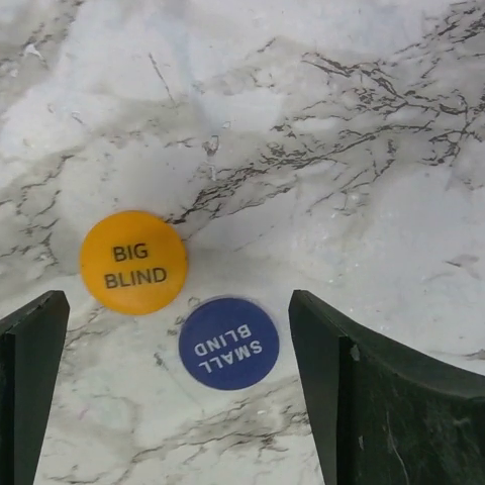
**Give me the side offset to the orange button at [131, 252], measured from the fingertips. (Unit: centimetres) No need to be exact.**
left: 2

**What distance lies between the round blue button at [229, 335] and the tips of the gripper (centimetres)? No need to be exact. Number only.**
7

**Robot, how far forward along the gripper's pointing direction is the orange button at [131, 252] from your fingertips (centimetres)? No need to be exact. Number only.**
4

